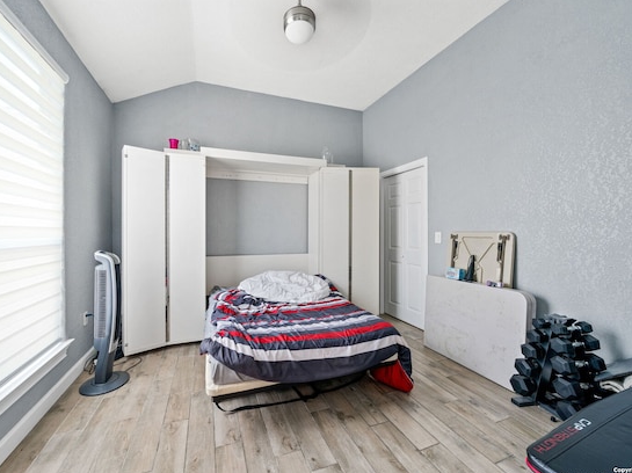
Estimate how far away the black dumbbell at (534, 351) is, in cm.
182.1
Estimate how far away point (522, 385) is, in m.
1.860
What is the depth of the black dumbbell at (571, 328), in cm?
171.8
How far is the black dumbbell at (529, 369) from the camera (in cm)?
183.6
